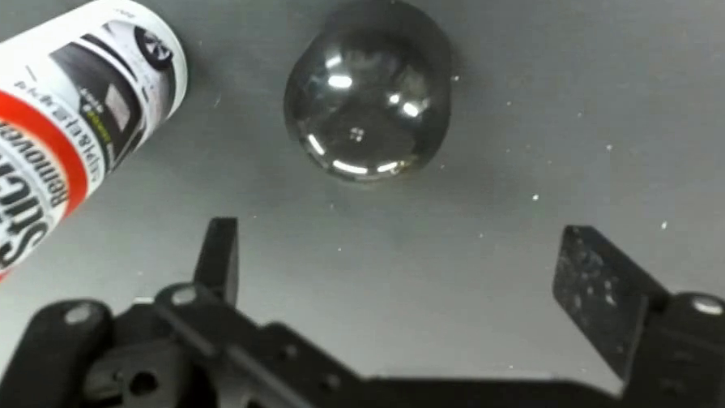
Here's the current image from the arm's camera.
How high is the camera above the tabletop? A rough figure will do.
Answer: 21 cm
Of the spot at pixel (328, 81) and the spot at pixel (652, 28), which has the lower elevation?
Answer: The spot at pixel (652, 28)
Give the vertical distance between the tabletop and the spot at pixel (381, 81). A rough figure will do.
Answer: 5 cm
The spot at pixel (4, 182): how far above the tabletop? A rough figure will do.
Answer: 11 cm
